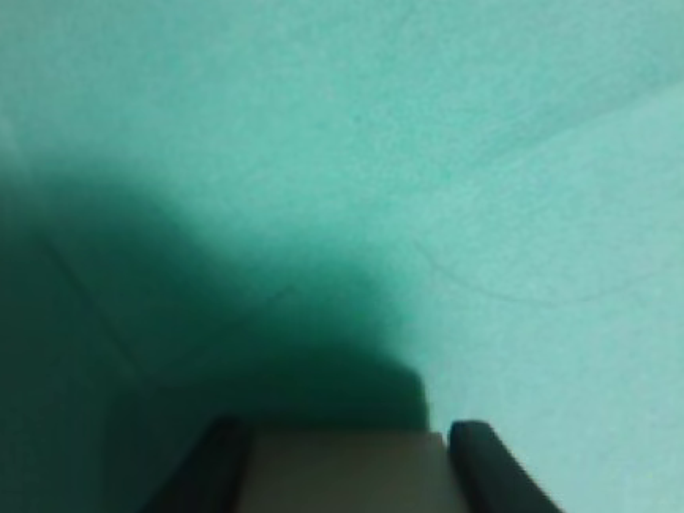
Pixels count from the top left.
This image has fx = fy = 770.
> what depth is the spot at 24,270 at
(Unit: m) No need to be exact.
0.12 metres
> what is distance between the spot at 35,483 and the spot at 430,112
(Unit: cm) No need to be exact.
8 centimetres
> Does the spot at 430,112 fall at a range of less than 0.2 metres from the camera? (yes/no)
yes
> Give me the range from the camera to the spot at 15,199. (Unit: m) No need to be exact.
0.11 metres
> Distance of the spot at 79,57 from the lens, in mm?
112 millimetres
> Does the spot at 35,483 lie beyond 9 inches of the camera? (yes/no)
no
